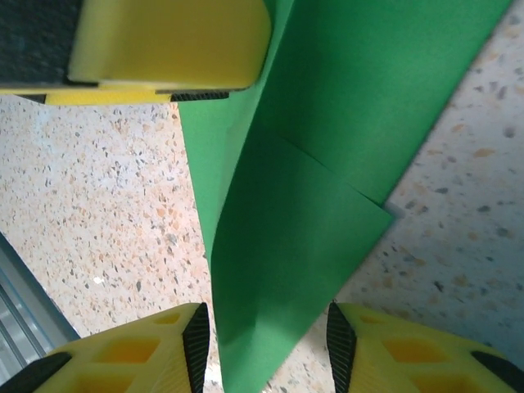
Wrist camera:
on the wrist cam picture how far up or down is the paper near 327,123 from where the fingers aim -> Should be 0.051 meters up.
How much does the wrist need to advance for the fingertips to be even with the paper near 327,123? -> The paper near 327,123 is 0.025 meters ahead.
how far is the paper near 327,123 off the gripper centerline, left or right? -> About 0.017 meters right, I think.
